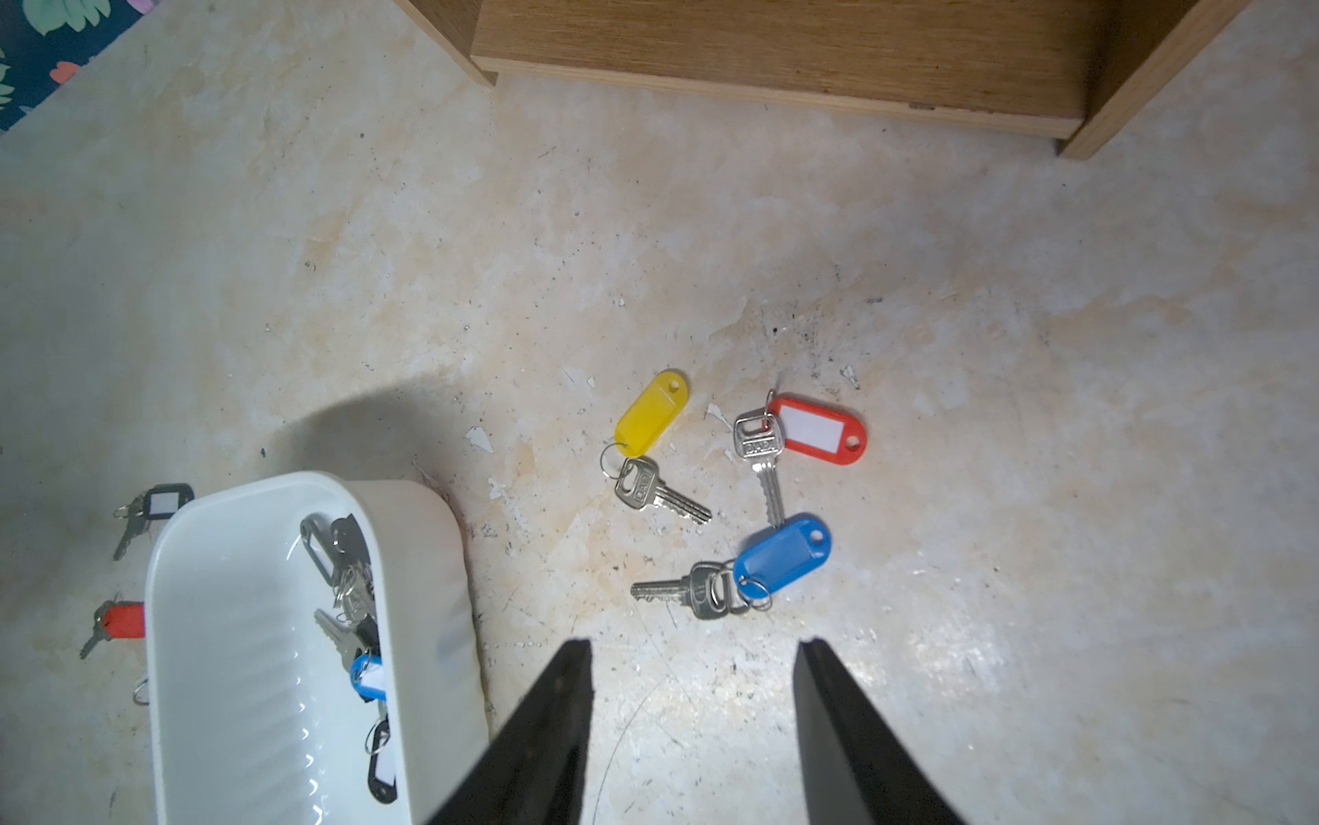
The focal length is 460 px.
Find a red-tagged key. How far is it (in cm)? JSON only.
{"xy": [821, 434], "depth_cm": 21.6}
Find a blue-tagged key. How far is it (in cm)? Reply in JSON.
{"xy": [790, 554], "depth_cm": 21.6}
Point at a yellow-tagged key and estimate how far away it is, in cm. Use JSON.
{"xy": [661, 402], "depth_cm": 23.8}
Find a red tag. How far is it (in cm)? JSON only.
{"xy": [126, 617], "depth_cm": 35.5}
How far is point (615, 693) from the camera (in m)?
0.241
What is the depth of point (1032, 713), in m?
0.190
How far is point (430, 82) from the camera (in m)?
0.293
